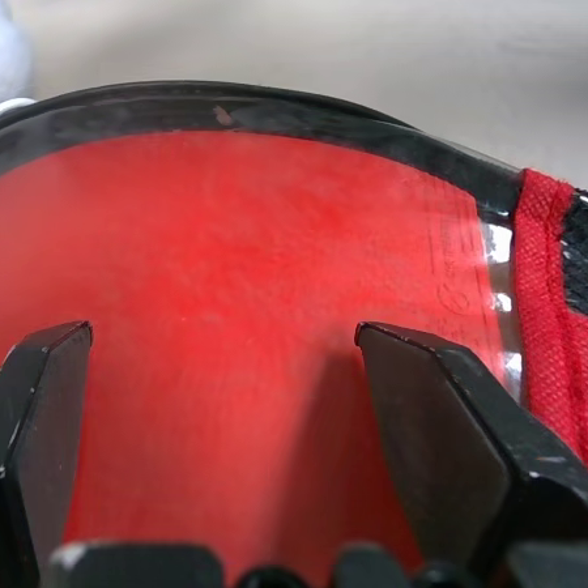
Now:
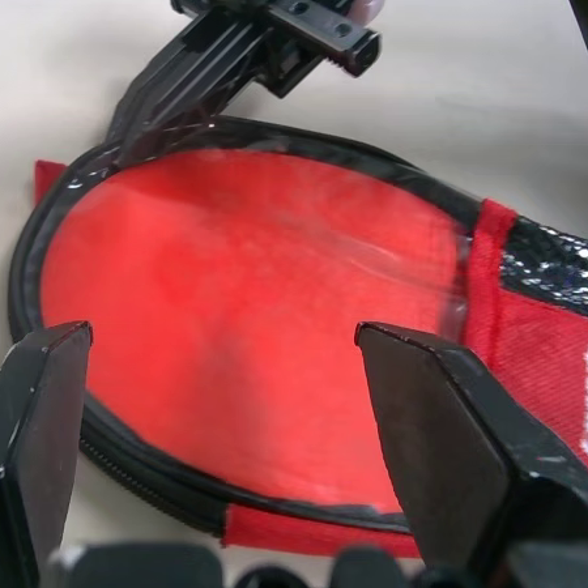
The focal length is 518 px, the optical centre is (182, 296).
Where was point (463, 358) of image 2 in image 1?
on the gripper
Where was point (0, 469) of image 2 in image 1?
on the gripper
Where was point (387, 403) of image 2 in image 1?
on the gripper
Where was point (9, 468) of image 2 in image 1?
on the gripper
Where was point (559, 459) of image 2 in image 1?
on the gripper
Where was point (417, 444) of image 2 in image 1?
on the gripper
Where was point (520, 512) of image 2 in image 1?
on the gripper
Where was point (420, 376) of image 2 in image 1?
on the gripper
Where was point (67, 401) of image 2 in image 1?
on the gripper
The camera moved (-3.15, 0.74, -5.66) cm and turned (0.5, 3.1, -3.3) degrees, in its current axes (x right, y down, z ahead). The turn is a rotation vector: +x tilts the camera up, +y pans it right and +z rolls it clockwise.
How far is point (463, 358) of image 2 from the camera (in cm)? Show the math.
Match in image 1: it moves with the camera, so can't triangulate
Depth ≈ 7.5 cm
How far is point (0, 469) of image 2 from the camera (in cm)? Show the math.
Match in image 1: it moves with the camera, so can't triangulate
Depth ≈ 6.0 cm
